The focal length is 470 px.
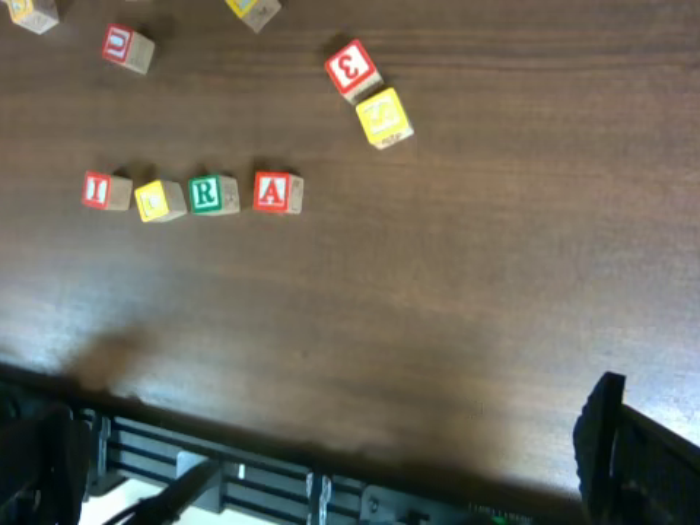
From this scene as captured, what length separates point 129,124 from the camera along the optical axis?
0.44 m

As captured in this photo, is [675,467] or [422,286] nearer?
[675,467]

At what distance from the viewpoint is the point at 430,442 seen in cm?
38.4

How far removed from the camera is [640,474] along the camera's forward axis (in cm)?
8.1

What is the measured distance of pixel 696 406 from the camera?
0.34 metres

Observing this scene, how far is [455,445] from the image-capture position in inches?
14.91

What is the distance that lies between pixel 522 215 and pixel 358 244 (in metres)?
0.12

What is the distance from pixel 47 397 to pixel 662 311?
0.56m

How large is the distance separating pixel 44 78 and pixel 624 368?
0.59 metres

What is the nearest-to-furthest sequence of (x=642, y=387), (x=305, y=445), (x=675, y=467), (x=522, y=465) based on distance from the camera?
(x=675, y=467), (x=642, y=387), (x=522, y=465), (x=305, y=445)

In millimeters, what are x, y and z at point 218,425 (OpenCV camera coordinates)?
(-124, 153, 435)

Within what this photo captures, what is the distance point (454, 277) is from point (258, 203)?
0.16 metres

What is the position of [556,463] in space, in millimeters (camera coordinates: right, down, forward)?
(151, 148, 361)

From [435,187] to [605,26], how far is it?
15.4 cm

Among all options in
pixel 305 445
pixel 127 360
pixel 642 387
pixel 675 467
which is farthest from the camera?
pixel 127 360

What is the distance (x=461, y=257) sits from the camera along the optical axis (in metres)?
0.37

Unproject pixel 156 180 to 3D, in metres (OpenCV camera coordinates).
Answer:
(-0.170, -0.072, 0.402)

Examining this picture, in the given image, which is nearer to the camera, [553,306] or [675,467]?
[675,467]

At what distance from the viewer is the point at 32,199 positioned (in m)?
0.48

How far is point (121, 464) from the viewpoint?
17.75 inches

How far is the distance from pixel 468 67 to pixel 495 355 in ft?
0.71

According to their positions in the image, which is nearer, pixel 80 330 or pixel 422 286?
pixel 422 286

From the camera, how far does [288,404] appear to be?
414 mm
